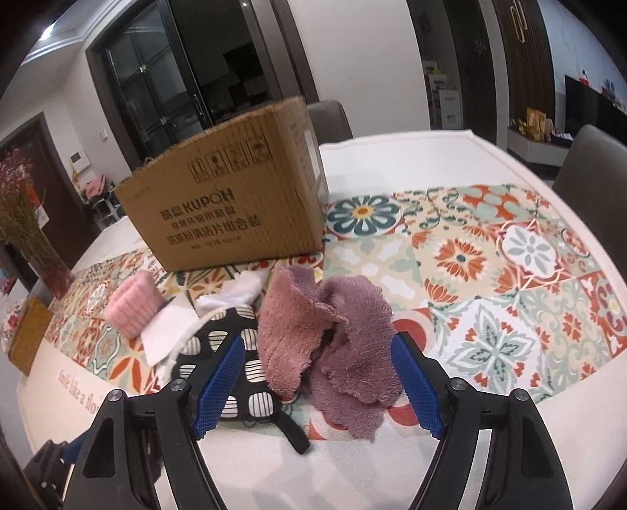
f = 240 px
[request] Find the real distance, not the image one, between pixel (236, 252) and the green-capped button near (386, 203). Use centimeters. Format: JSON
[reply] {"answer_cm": null}
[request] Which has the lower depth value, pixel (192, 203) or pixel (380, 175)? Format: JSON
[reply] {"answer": "pixel (192, 203)"}
